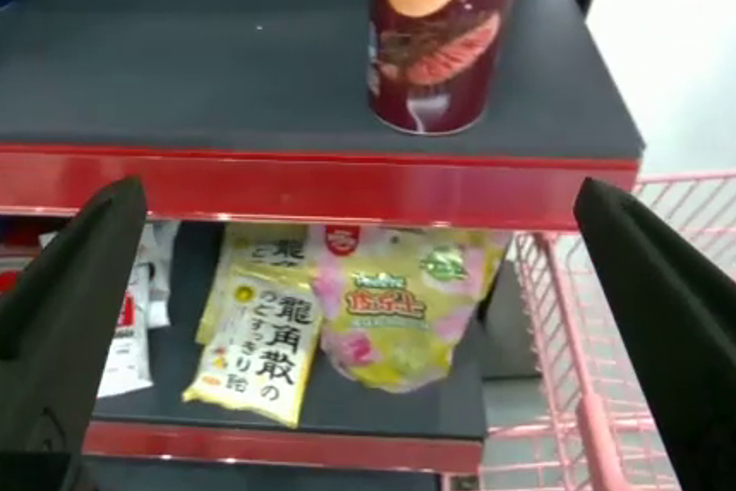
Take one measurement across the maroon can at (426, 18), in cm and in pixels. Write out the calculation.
Real size ≈ 5.9 cm
Edges: (372, 16), (504, 21)
Size in pixels = √((504 - 372)² + (21 - 16)²) = 132 px
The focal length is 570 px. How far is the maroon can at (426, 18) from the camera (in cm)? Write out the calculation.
Depth = focal length × real size / size in pixels = 570 × 5.9 / 132 = 25.5 cm
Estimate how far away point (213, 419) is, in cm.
63.0
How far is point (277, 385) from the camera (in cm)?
63.4
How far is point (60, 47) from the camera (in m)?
0.37
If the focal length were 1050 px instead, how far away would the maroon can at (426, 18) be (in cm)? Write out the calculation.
Depth = focal length × real size / size in pixels = 1050 × 5.9 / 132 = 46.9 cm
